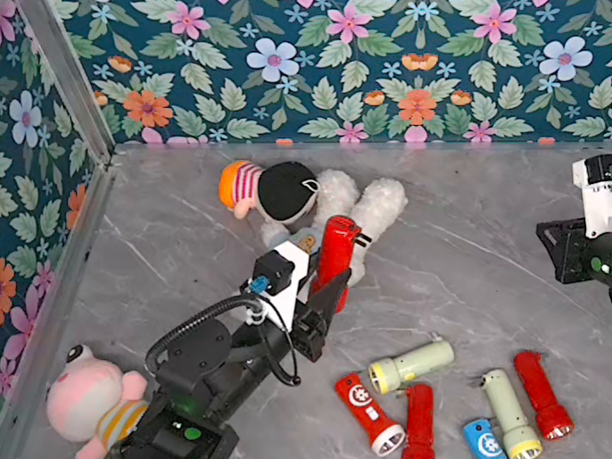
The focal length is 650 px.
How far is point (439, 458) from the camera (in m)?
0.864
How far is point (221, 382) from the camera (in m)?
0.634
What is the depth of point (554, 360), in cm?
95.8
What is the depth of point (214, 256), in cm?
107.3
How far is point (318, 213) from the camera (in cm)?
107.5
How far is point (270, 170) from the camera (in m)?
1.089
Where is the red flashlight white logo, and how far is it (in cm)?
(387, 439), 85.1 cm
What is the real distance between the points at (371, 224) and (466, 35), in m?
0.355
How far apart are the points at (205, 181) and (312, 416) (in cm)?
48.8
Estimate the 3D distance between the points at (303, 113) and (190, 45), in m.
0.229
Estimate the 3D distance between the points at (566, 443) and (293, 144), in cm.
71.6
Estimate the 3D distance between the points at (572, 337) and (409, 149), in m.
0.463
